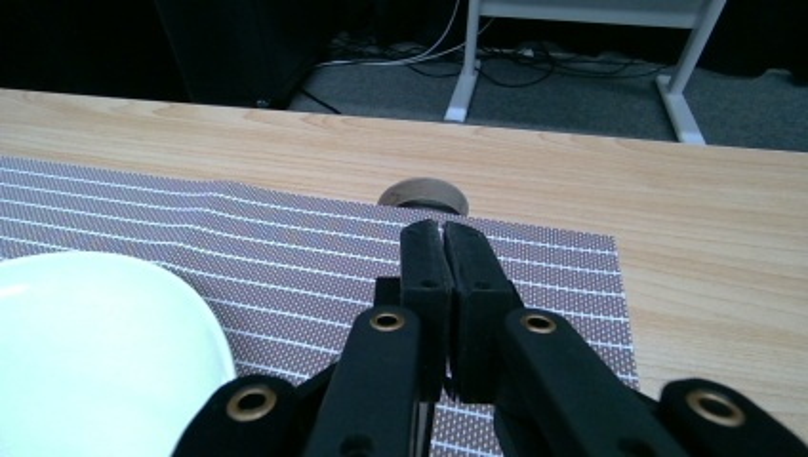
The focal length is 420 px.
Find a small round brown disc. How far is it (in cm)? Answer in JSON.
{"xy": [424, 195], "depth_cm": 23.8}
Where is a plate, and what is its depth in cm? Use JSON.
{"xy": [86, 343], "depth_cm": 17.4}
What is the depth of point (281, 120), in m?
0.299
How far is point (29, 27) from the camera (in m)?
1.051
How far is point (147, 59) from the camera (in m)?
1.194
